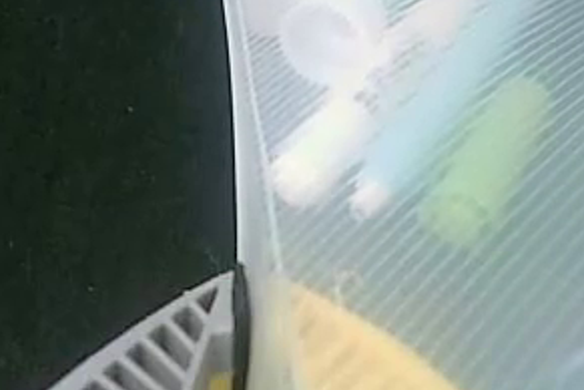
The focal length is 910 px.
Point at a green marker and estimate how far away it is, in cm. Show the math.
Location: (486, 159)
Opposite edges: (455, 143), (521, 177)
Span in the image = √((521 - 455)² + (177 - 143)²) = 74 px
Physical span ≈ 1.8 cm
Depth = focal length × physical span / span in the image = 910 × 1.8 / 74 = 22.1 cm
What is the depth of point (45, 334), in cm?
23.1
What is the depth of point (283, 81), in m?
0.228
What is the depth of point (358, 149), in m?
0.224
